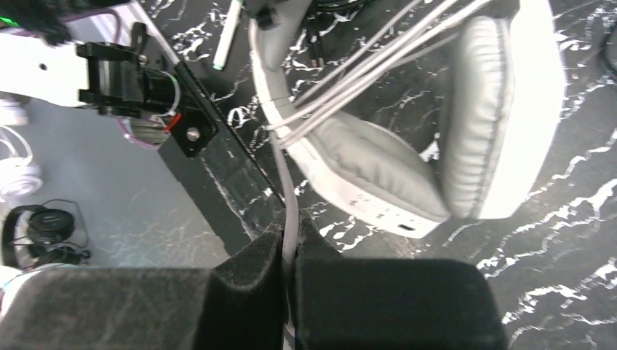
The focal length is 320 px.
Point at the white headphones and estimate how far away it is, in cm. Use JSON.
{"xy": [20, 171], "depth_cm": 59.0}
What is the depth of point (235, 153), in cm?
45.2
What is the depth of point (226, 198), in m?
0.459
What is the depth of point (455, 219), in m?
0.350
